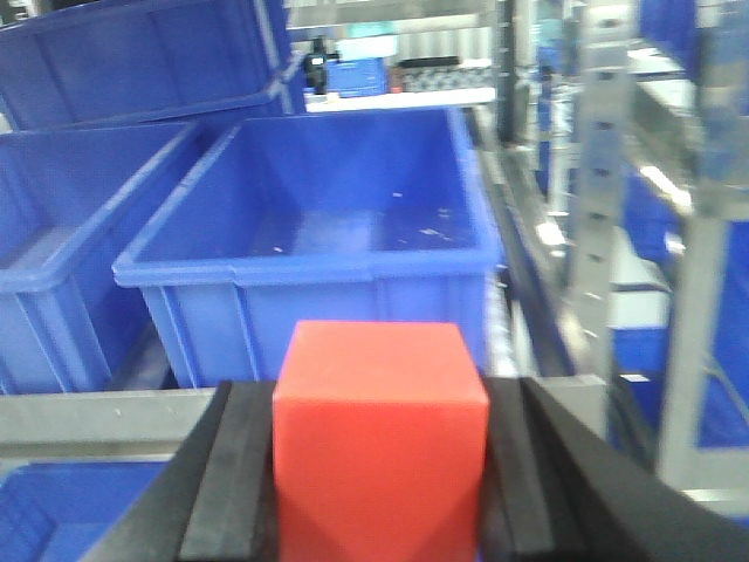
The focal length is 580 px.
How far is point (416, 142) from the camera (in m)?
0.875
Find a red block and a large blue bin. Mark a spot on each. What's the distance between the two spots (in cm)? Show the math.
Red block: pixel (380, 403), depth: about 8.2 cm
Large blue bin: pixel (349, 216), depth: about 94.1 cm
Difference in the image plane: about 10.0 cm
Depth difference = 94.1 - 8.2 = 85.9 cm
Total distance = sqrt(difference in the image plane^2 + depth difference^2) = sqrt(10.0^2 + 85.9^2) = 86.5 cm
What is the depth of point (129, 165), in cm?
91.2
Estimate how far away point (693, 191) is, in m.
0.589
